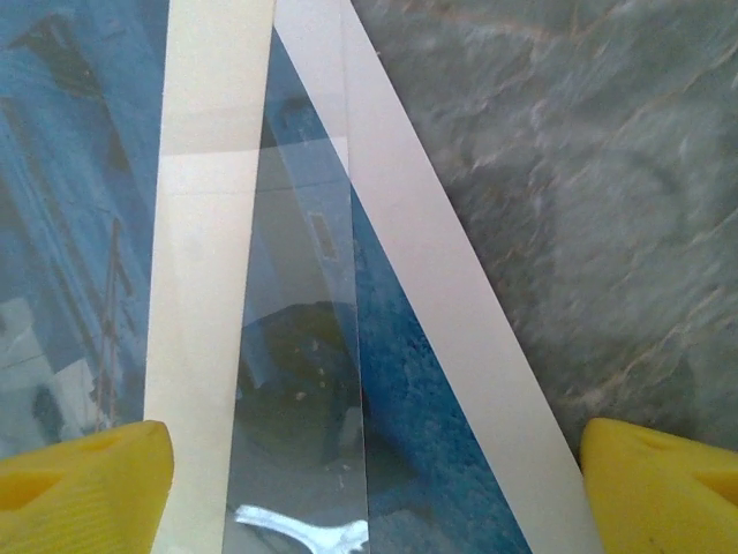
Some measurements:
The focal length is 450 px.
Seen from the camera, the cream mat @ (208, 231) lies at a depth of 10.6 centimeters.
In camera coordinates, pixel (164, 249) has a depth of 10.9 centimeters.
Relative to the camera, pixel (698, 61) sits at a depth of 8.1 centimeters.
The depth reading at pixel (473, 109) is 9.1 centimeters.
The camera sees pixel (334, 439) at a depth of 10.4 centimeters.
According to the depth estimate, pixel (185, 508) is 11.5 centimeters from the camera.
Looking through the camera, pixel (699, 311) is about 8.6 centimeters away.
